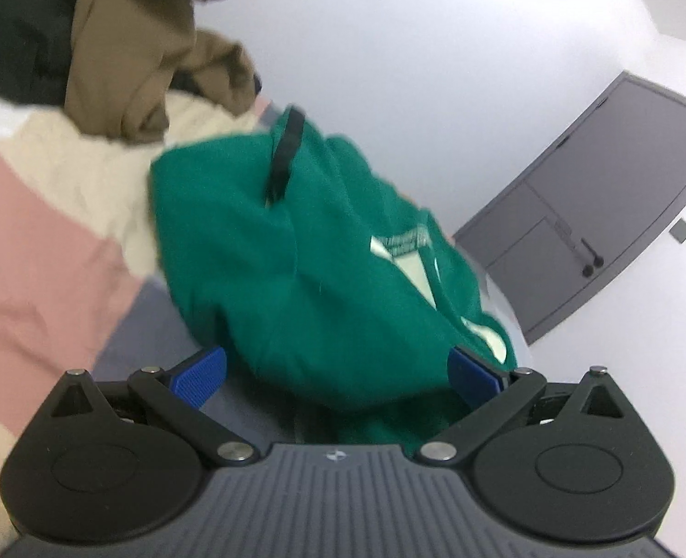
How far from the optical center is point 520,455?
56mm

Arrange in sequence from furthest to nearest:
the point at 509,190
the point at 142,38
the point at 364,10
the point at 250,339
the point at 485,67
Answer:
1. the point at 509,190
2. the point at 485,67
3. the point at 364,10
4. the point at 142,38
5. the point at 250,339

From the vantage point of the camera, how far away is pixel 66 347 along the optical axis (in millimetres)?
163

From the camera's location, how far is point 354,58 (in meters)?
1.398

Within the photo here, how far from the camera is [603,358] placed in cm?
104.1

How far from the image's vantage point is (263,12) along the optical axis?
1.201 m

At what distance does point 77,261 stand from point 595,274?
166.2 cm

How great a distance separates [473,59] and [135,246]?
1.800 meters

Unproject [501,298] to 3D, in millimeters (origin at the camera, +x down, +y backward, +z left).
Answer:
(56, -915, -452)

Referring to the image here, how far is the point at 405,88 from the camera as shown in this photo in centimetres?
151.5

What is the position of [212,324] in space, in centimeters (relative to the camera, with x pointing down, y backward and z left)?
(3.4, -24.3, 9.7)

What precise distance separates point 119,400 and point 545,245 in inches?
71.63

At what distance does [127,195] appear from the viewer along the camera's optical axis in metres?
0.272

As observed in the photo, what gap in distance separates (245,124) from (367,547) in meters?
0.607

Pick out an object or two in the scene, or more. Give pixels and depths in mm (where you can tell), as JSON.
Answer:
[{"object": "green sweatshirt", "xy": [320, 274]}, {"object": "patchwork bed cover", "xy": [39, 237]}, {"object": "black garment", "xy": [11, 39]}, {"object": "brown hoodie", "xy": [154, 57], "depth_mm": 306}, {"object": "grey door", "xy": [605, 209], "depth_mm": 1288}]

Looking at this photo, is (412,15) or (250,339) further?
(412,15)

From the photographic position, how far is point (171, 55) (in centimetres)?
33.9

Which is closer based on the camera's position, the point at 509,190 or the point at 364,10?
the point at 364,10
